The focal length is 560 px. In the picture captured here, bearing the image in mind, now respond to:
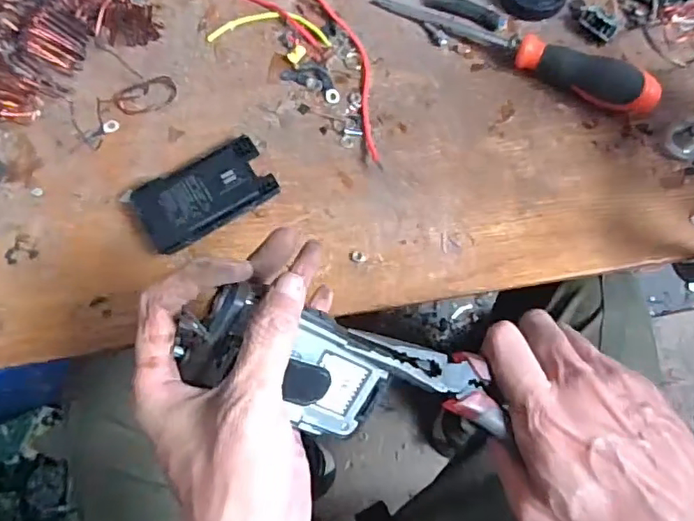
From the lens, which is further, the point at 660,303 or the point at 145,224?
the point at 660,303

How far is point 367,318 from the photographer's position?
1.166m

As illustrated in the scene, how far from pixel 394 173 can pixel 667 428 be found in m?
0.227

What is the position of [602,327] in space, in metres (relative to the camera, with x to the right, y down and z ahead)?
(0.237, 0.062, 0.508)

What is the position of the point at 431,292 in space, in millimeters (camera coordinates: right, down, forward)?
(58, 21, 374)

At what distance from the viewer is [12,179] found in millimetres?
405

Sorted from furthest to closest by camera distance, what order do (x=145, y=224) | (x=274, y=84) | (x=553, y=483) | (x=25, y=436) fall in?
1. (x=25, y=436)
2. (x=274, y=84)
3. (x=145, y=224)
4. (x=553, y=483)

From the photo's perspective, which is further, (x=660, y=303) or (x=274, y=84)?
(x=660, y=303)

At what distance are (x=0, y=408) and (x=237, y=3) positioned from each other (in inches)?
36.44

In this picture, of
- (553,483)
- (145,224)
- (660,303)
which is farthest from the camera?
(660,303)

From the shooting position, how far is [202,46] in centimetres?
42.6

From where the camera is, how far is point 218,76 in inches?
16.57

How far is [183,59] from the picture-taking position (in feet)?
1.393

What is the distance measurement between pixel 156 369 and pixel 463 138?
262mm

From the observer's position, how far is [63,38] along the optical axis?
0.411m

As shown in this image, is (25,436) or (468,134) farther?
(25,436)

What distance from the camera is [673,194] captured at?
383mm

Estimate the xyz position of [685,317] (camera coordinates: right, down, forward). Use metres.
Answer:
(0.671, 0.112, 1.076)

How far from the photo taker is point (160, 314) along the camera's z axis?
0.260 m

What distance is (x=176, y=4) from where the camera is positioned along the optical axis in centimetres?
43.5

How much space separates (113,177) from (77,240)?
0.050 m

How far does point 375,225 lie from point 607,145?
0.587 feet

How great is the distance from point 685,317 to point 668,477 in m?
0.968
